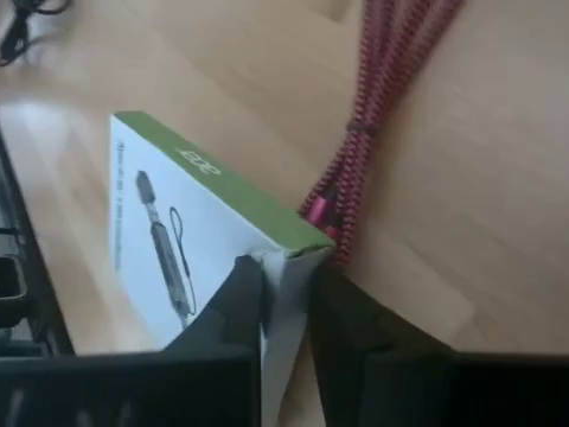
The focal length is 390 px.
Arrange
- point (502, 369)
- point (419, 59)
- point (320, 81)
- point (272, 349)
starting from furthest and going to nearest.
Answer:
point (320, 81)
point (419, 59)
point (272, 349)
point (502, 369)

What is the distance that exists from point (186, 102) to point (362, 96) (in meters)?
0.104

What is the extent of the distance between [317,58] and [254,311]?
10.8cm

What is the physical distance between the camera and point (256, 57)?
0.166 meters

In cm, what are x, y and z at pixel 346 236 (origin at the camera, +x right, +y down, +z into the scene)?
(1.9, 0.7, 12.1)

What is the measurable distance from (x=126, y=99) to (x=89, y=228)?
0.281 ft

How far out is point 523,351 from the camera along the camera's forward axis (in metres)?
0.093

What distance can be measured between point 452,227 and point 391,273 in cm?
2.1

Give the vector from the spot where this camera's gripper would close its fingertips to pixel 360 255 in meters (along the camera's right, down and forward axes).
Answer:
(0.020, -0.005, 0.012)

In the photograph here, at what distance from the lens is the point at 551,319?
91mm

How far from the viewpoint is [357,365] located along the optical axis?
65 millimetres

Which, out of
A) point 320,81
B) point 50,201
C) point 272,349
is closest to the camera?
point 272,349

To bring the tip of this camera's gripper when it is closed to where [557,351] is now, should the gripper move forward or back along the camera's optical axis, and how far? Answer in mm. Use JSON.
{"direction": "back", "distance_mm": 20}

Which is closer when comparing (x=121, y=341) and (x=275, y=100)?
(x=275, y=100)

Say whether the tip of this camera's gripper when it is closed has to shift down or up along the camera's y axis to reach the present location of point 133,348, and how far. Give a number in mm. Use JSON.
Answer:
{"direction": "down", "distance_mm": 50}

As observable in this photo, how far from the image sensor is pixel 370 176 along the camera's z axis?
124mm

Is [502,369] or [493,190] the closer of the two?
[502,369]

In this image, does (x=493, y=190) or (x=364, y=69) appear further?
(x=364, y=69)

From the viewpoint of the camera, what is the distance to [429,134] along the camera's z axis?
11.4cm

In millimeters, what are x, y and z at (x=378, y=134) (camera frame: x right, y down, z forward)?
(29, -25, 123)

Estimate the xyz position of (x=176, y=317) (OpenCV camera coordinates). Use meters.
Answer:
(-0.039, 0.037, 0.136)

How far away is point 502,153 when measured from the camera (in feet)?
0.335

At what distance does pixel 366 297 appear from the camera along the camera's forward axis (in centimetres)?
7.9

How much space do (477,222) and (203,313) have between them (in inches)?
2.97

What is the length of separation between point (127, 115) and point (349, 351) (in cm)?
12.8

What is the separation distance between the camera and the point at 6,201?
0.333 m

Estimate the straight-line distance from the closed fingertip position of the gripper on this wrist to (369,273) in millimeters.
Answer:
24
